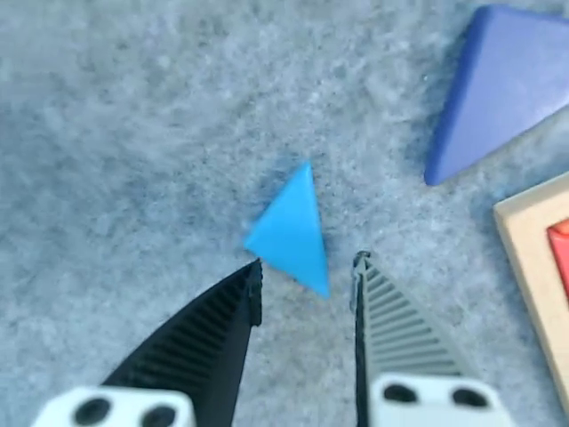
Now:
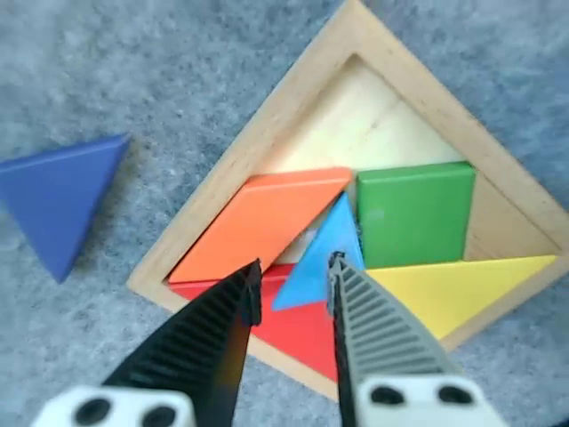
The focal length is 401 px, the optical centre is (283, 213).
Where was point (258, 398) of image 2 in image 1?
hidden
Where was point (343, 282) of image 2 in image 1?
on the gripper
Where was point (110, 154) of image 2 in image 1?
out of view
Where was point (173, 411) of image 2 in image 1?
on the gripper
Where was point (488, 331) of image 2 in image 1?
out of view
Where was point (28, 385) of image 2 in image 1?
hidden
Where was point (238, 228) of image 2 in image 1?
out of view
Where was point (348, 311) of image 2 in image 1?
on the gripper
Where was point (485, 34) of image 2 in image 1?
out of view
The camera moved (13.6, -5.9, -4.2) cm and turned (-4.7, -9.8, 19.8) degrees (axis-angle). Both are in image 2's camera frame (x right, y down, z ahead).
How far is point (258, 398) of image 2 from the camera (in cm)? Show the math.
In image 1: hidden, so can't triangulate
Estimated depth ≈ 19.3 cm
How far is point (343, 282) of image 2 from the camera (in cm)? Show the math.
In image 1: it moves with the camera, so can't triangulate
Estimated depth ≈ 11.3 cm
